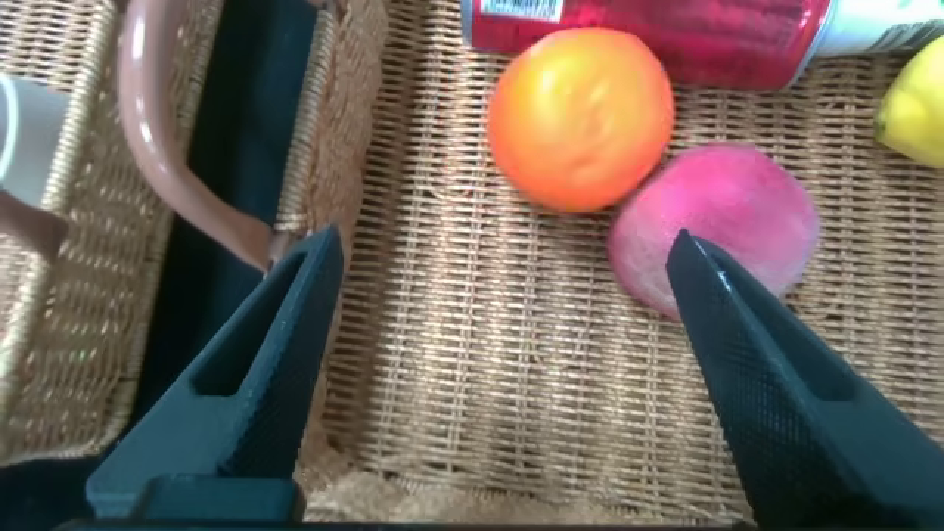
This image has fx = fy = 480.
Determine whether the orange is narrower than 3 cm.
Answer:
no
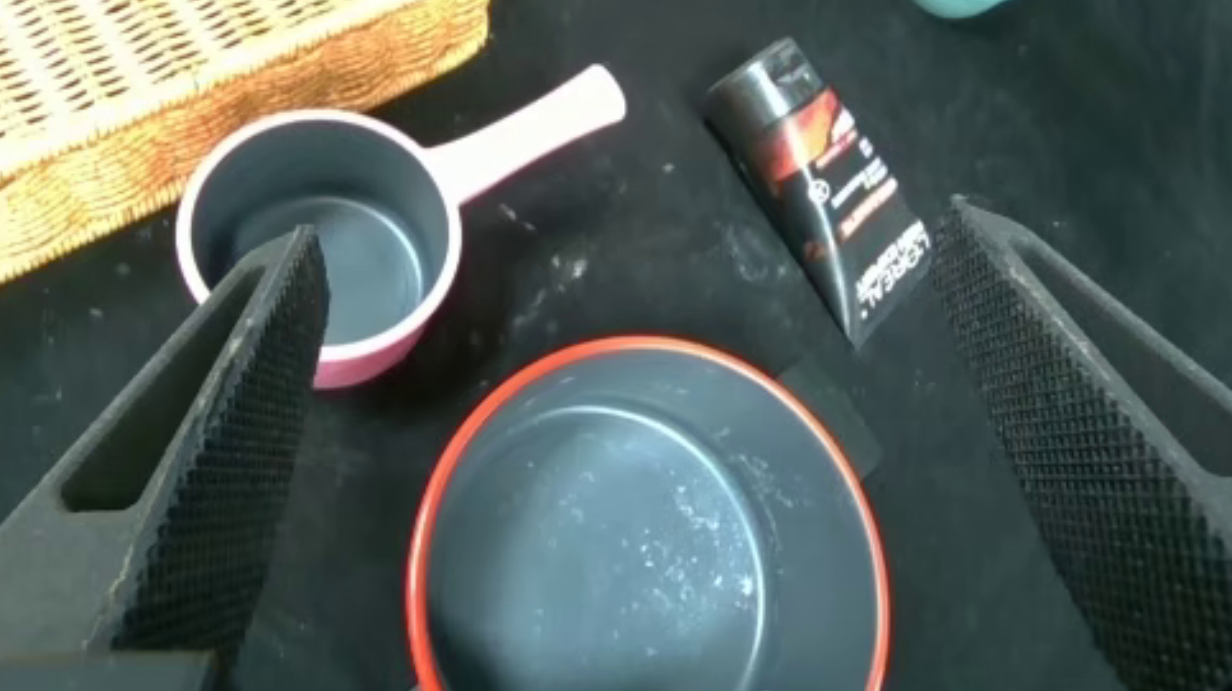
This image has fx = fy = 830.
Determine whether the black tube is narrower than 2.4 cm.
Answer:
no
